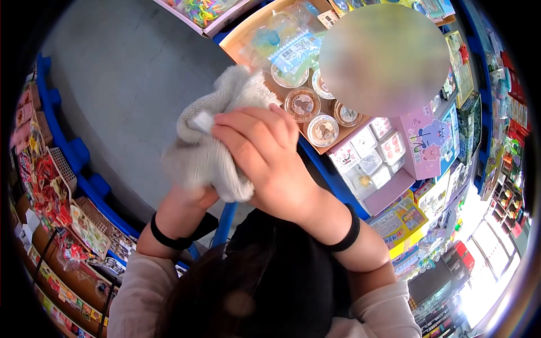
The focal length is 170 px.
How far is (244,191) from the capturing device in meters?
0.142

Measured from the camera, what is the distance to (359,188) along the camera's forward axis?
433 millimetres

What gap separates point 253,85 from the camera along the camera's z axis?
0.169 metres

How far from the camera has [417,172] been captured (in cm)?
34.1

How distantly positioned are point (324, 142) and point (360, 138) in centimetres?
9.2

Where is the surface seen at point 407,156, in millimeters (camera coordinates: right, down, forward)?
(343, -46, 338)

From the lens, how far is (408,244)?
42.4cm

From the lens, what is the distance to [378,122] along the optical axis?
31.1 centimetres

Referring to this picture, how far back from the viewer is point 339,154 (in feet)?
1.134

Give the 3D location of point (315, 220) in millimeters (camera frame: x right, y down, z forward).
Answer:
(50, 52, 187)

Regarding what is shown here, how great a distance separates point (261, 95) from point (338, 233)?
0.626 feet

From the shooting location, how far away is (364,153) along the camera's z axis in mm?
343

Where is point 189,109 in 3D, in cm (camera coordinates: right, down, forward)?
(-9.5, -7.6, 17.4)

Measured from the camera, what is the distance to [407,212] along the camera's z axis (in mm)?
451
